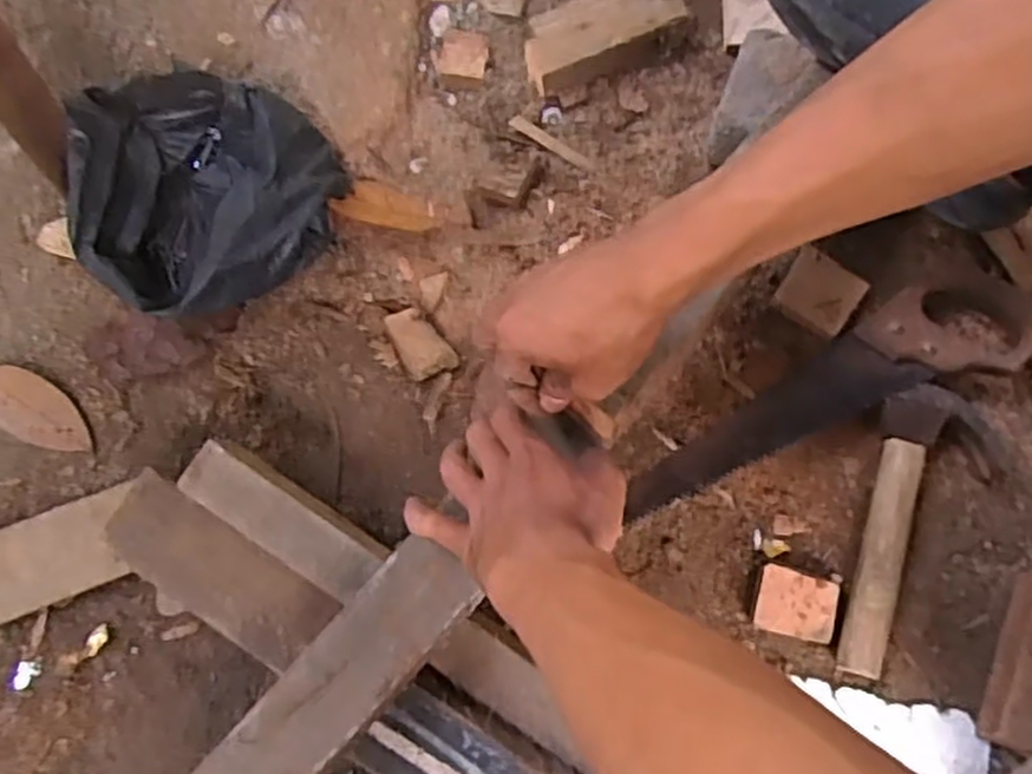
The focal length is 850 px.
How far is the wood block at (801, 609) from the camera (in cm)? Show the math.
Opposite edges: (756, 594), (837, 615)
True size ≈ 5.9 cm
Size in the image = √((837 − 756)² + (615 − 594)²) = 84 px
Distance = focal length × true size ÷ size in the image = 850 × 5.9 ÷ 84 = 59.7 cm
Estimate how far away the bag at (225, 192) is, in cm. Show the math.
Opposite edges: (66, 192), (348, 192)
True size ≈ 21.9 cm
Size in the image = 348 − 66 = 282 px
Distance = focal length × true size ÷ size in the image = 850 × 21.9 ÷ 282 = 66.0 cm
